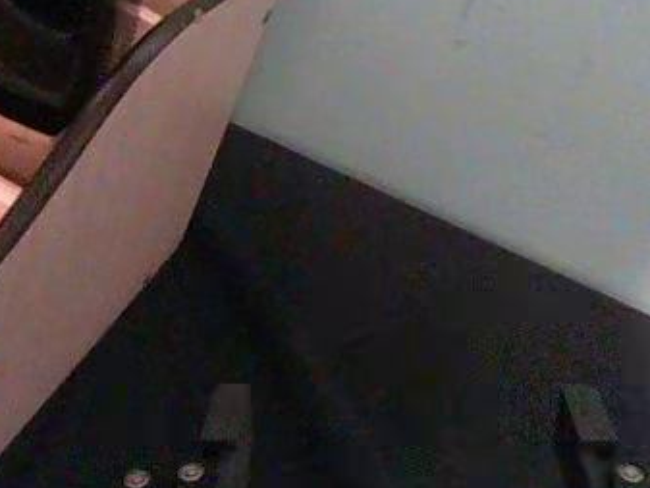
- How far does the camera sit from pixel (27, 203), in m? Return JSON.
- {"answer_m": 0.156}
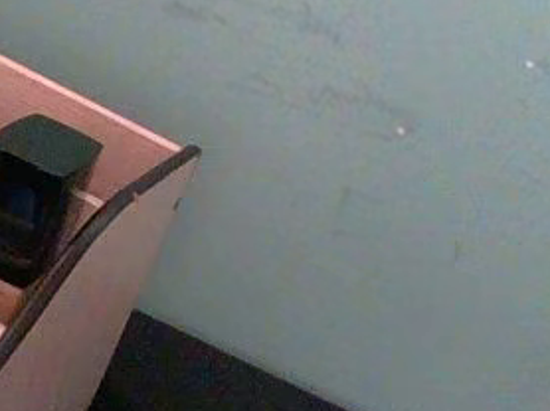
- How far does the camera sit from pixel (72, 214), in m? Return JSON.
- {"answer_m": 0.247}
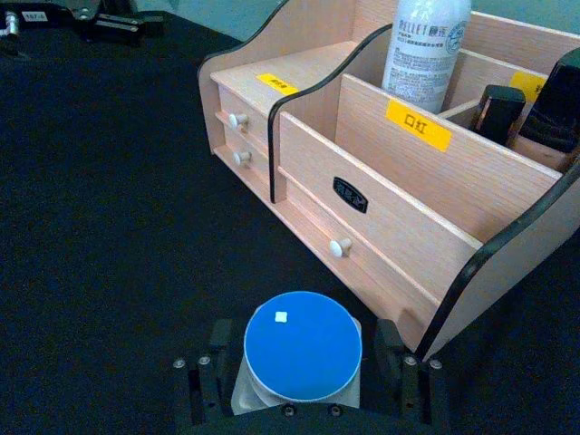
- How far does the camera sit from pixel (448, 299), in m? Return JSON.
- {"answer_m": 0.162}
